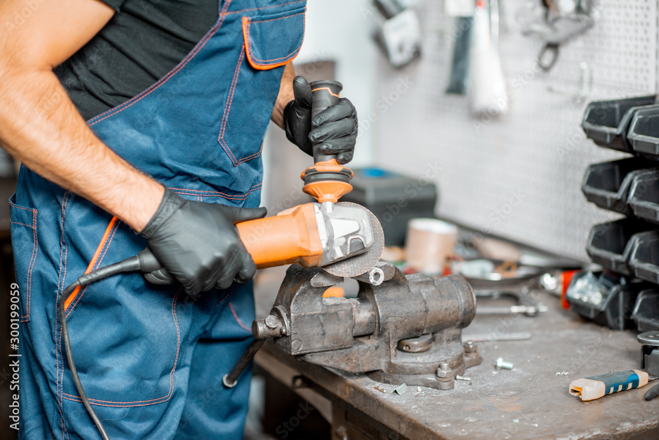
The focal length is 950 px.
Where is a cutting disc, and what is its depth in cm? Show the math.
Position in the image: (363, 258)
Edges: (346, 277), (377, 218)
Size in pixels = √((377 − 346)² + (277 − 218)²) = 67 px
Actual size ≈ 8.8 cm
Depth = focal length × actual size ÷ size in pixels = 950 × 8.8 ÷ 67 = 124.8 cm
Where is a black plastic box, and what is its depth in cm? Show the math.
Position in the image: (393, 198)
Edges: (352, 188), (434, 209)
Size in pixels = √((434 − 352)² + (209 − 188)²) = 85 px
Actual size ≈ 18.3 cm
Depth = focal length × actual size ÷ size in pixels = 950 × 18.3 ÷ 85 = 204.5 cm
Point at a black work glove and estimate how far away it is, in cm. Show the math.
Position in the image: (200, 242)
Edges: (151, 217), (256, 270)
Size in pixels = √((256 − 151)² + (270 − 217)²) = 118 px
Actual size ≈ 14.6 cm
Depth = focal length × actual size ÷ size in pixels = 950 × 14.6 ÷ 118 = 117.5 cm
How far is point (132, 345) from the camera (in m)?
1.258
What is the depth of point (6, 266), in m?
2.273
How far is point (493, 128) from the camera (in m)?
2.075
